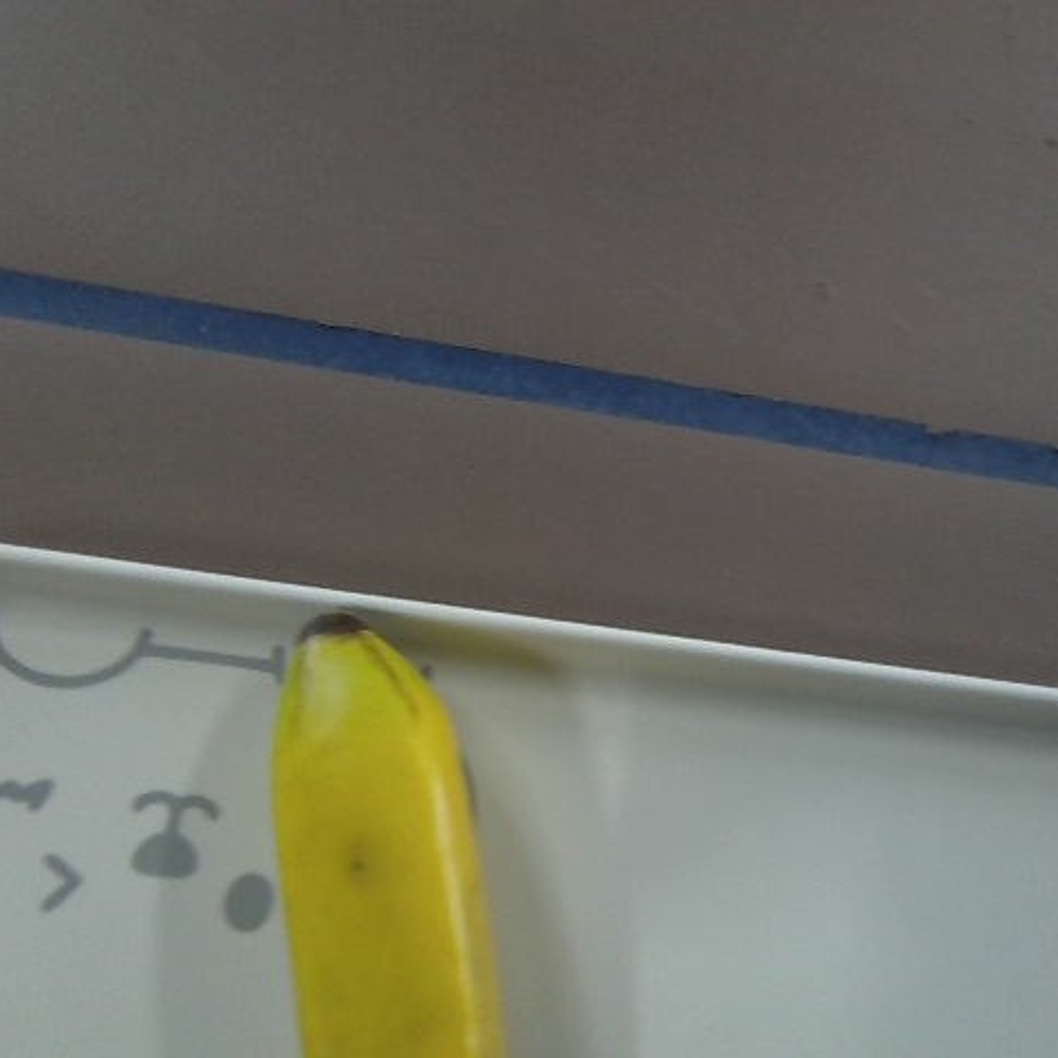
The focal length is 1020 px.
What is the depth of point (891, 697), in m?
0.215
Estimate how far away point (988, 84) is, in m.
0.250
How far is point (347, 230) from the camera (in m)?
0.222
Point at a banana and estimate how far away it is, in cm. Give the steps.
Position in the image: (378, 849)
Edge pixels: (278, 854), (470, 828)
Span in the image = √((470 - 278)² + (854 - 828)²) = 194 px
True span ≈ 3.3 cm
Depth = focal length · true span / span in the image = 1020 · 3.3 / 194 = 17.4 cm
